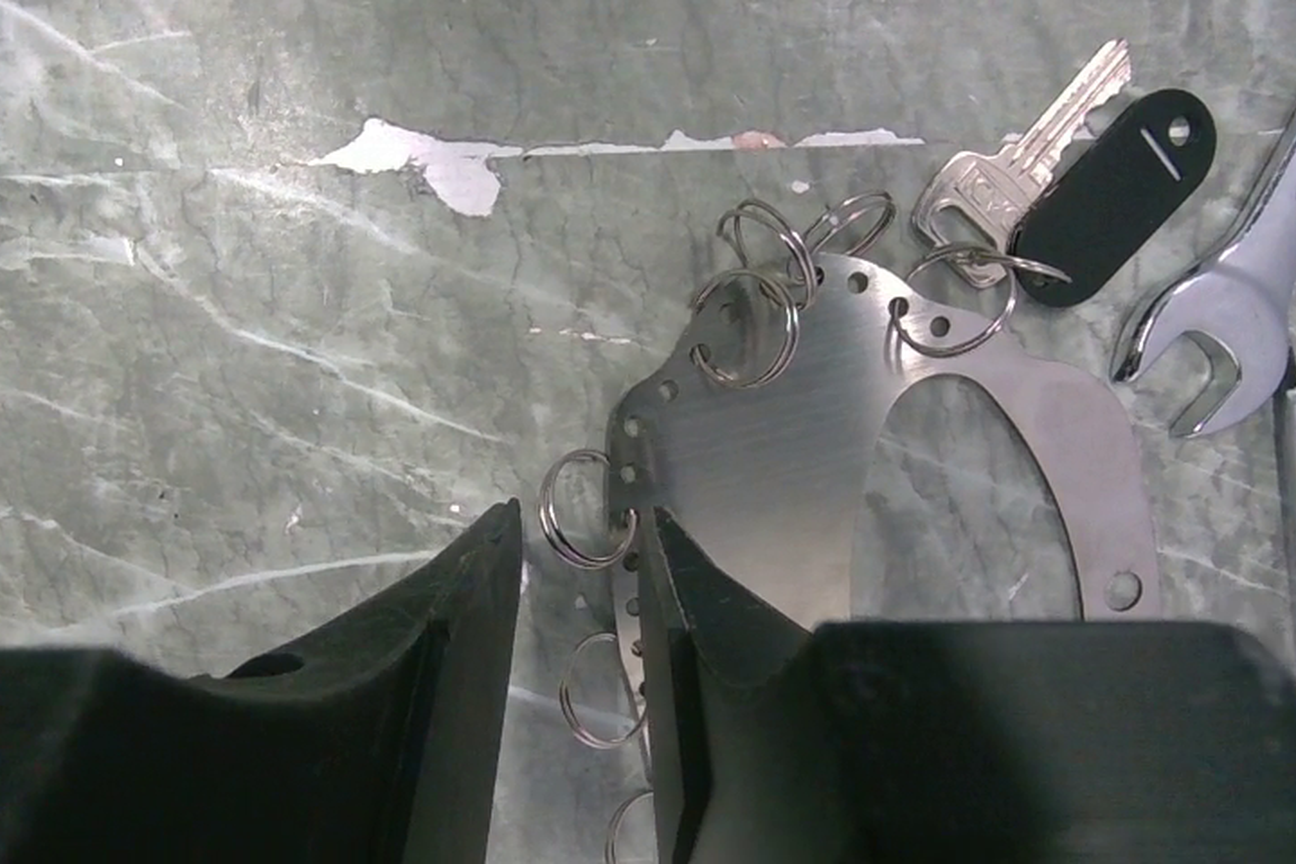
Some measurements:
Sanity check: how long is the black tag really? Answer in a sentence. The longest visible dimension of the black tag is 0.049 m.
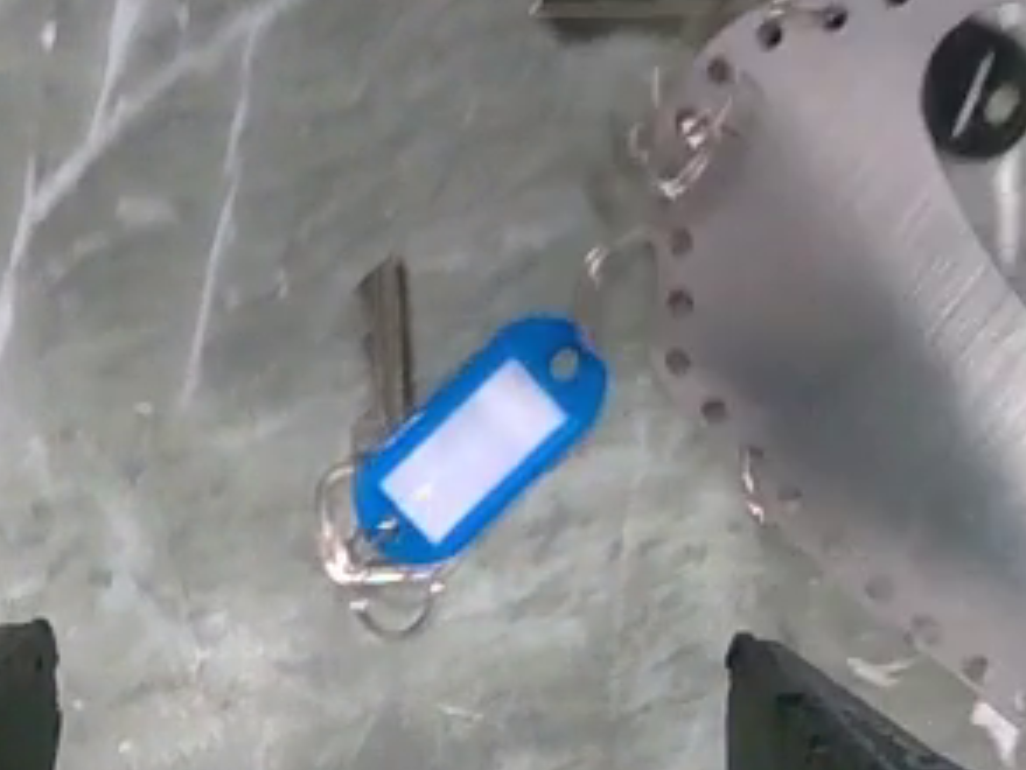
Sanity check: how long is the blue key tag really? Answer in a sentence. The longest visible dimension of the blue key tag is 0.048 m.
